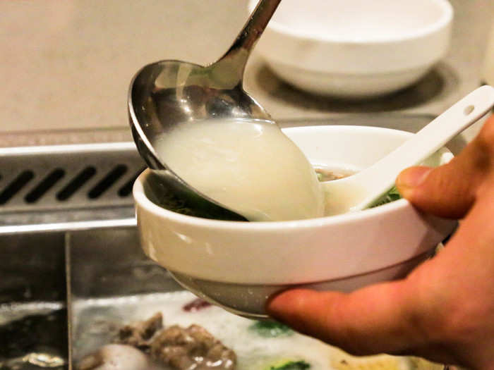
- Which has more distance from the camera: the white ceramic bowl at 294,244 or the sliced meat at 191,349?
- That would be the sliced meat.
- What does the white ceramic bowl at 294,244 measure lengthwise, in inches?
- Looks like 4.1 in.
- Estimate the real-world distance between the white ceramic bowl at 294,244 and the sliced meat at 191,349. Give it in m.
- Approximately 0.242 m.
